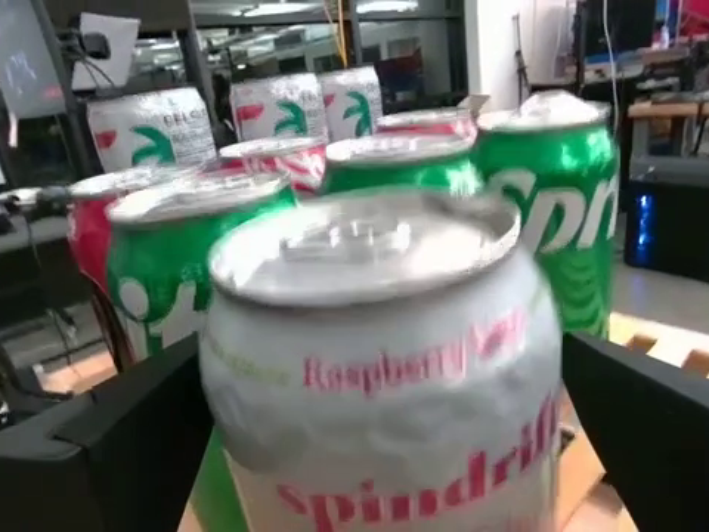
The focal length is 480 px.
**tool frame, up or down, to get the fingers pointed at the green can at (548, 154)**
up

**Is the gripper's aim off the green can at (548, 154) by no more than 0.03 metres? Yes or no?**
no

